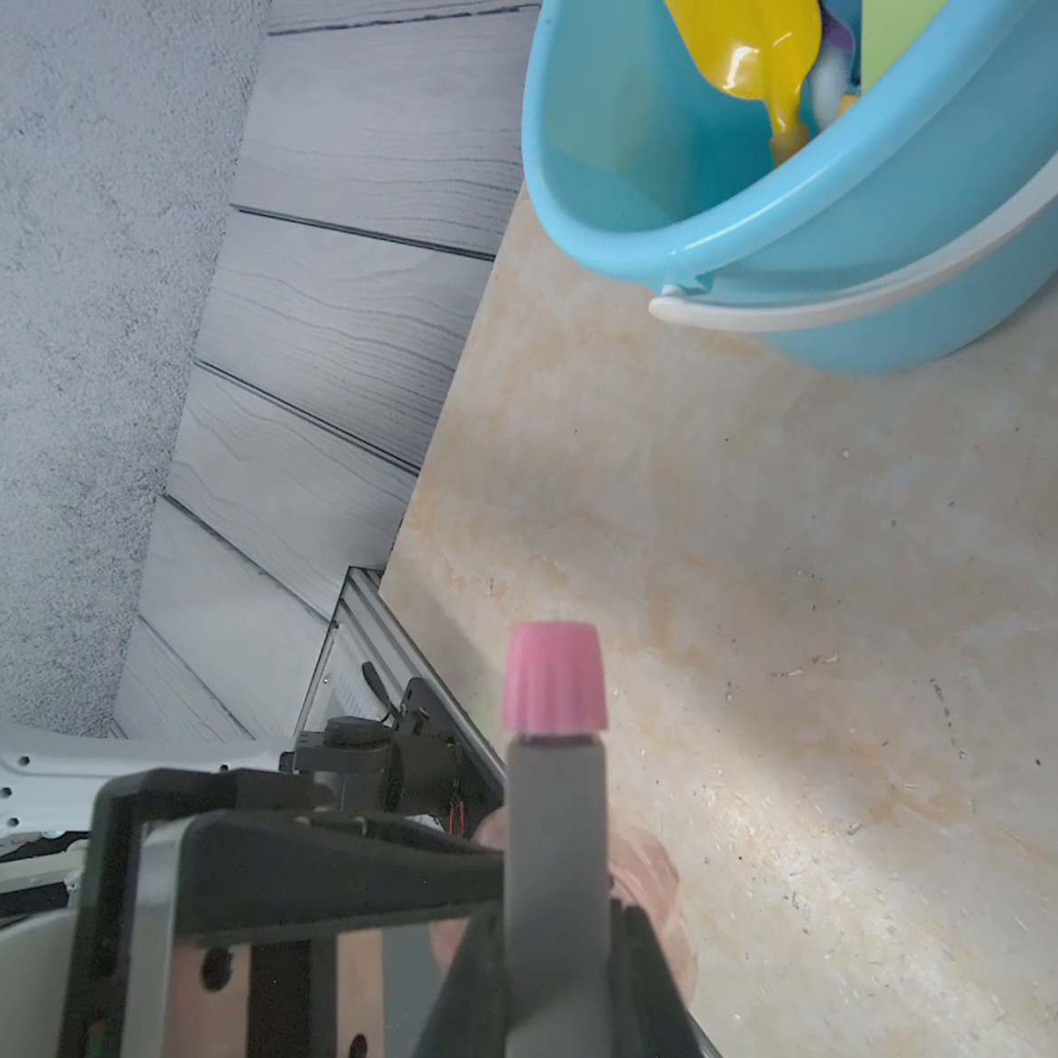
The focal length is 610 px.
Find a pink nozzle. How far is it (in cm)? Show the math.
Location: (556, 684)
Endpoints: (505, 679), (603, 679)
Span in the image = 603 - 505 = 98 px
True span ≈ 1.4 cm
Depth = focal length · true span / span in the image = 610 · 1.4 / 98 = 8.7 cm
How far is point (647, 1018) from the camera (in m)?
0.068
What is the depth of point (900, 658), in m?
0.296
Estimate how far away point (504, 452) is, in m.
0.554
